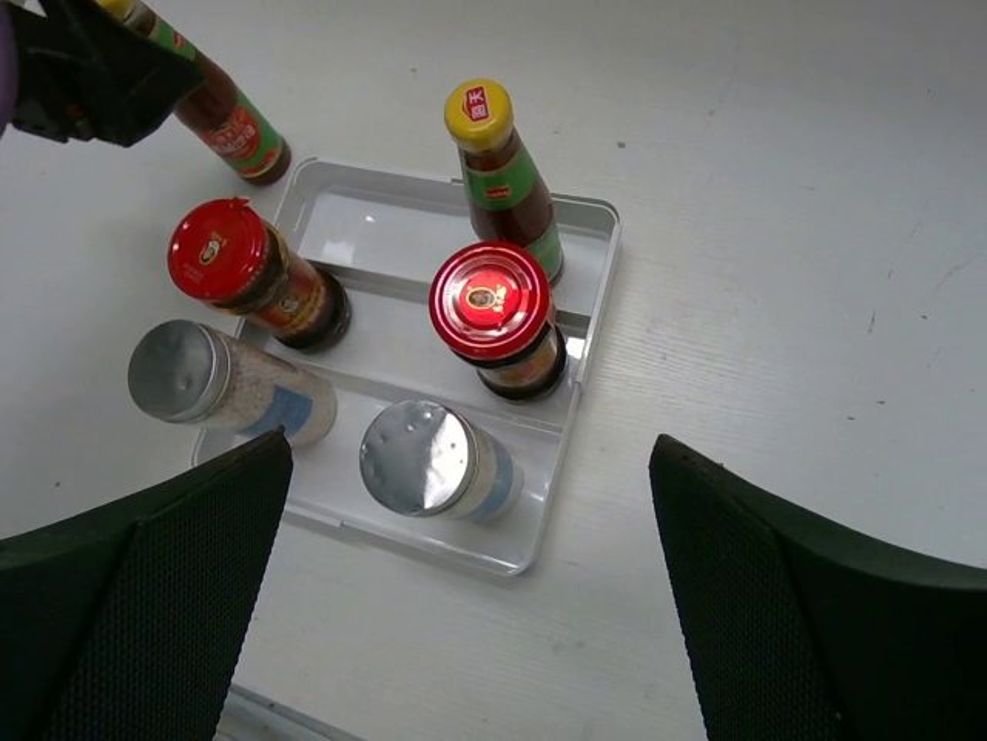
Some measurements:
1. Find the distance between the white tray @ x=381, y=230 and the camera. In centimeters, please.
50 centimeters.
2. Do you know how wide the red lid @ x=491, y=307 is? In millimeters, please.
65 millimeters.
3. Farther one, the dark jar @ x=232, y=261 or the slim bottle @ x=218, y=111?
The slim bottle.
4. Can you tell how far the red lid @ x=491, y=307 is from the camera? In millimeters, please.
321 millimeters.
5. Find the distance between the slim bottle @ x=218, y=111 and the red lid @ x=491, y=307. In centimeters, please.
31 centimeters.
